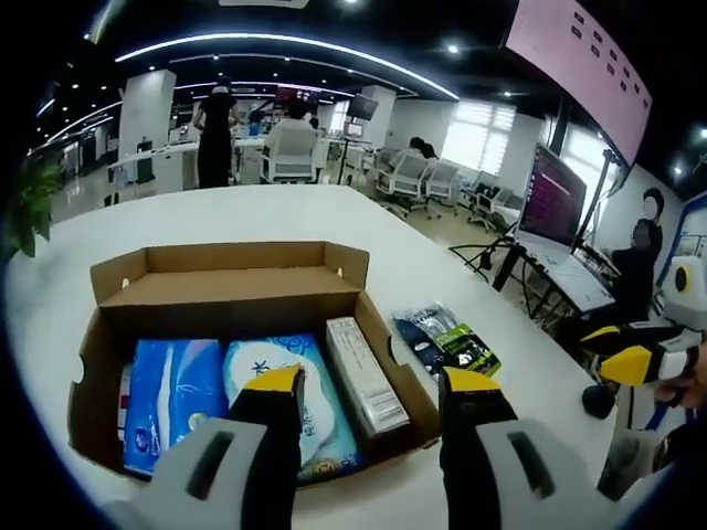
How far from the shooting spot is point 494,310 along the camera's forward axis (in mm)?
402

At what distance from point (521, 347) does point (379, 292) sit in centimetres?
27.2

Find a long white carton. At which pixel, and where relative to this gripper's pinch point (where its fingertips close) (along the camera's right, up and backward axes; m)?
(363,375), offset (0.000, -0.035, -0.049)

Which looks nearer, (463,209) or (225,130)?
(225,130)

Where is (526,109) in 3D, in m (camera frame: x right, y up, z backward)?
(3.134, 3.138, -2.969)

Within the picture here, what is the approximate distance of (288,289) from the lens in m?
0.213

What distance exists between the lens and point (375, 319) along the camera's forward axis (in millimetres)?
198

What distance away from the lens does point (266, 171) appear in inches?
78.85

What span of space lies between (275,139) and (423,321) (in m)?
2.170

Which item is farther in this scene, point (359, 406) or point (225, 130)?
point (225, 130)

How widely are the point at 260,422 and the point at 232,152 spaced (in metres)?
2.794

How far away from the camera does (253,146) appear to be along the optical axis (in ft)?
7.448

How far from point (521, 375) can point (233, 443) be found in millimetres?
369

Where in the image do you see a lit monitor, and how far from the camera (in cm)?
(552, 198), 43.8 cm

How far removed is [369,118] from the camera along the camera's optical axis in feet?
9.807

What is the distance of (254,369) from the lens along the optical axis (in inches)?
6.17

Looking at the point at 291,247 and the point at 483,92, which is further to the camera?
the point at 483,92

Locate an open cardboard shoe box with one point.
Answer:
(221, 289)

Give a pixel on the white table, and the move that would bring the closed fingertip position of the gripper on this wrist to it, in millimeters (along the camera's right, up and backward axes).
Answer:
(276, 215), offset (-233, 187, -436)

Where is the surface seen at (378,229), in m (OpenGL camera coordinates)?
(0.029, 0.105, -0.615)

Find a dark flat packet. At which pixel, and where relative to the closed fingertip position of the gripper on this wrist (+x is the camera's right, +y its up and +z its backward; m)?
(447, 340), offset (0.117, -0.052, -0.183)

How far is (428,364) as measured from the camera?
268mm
